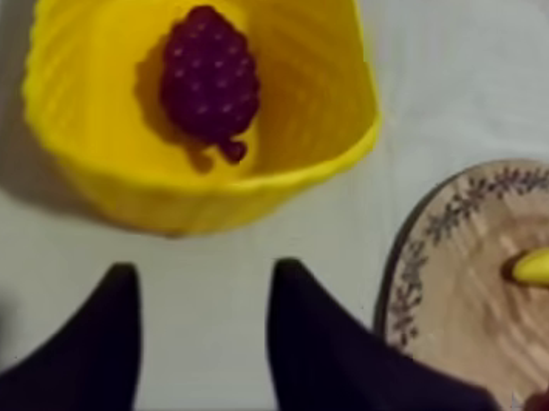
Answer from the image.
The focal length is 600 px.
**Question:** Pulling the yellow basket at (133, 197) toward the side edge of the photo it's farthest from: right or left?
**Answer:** right

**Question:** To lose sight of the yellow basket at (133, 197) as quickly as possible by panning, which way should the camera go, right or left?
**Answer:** right

